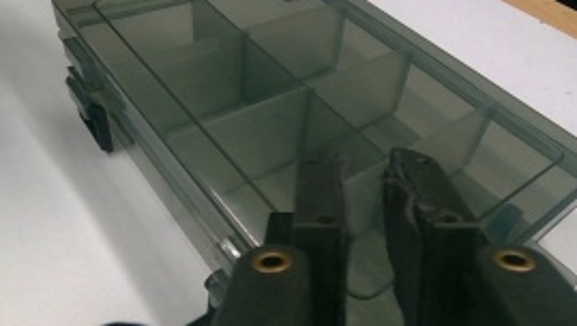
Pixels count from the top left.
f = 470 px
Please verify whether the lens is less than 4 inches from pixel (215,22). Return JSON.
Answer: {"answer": false}
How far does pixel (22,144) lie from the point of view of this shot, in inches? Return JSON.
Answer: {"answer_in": 8.3}
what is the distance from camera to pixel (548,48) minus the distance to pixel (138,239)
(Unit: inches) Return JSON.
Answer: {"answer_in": 5.0}
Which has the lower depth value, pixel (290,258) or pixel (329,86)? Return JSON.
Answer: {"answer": "pixel (290,258)"}
